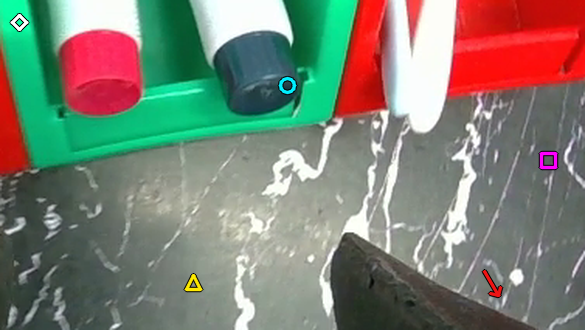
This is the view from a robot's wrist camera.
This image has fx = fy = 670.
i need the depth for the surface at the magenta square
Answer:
It's about 33.9cm away.
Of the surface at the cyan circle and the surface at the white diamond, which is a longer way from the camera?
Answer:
Farther: the surface at the cyan circle
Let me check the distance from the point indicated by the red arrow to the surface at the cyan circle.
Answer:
Straight line: 16.1cm.
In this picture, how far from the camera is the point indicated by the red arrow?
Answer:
Approximately 32.7cm.
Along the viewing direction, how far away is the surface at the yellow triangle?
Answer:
I'd say 28.7cm.
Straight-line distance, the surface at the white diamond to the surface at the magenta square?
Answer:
Roughly 25.0cm.
